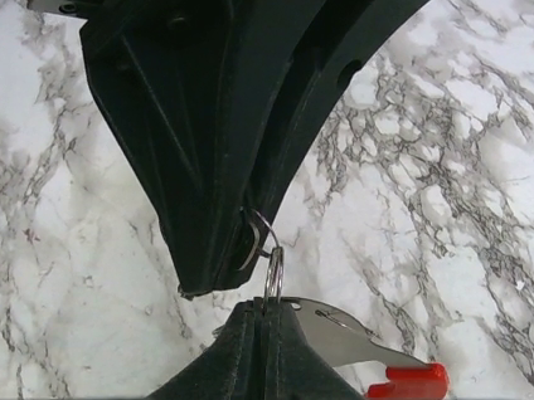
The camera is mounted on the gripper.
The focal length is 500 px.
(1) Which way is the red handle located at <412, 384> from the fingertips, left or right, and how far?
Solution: right 1.9 inches
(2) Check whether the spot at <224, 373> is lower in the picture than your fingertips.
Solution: yes
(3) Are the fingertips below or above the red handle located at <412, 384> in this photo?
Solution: above
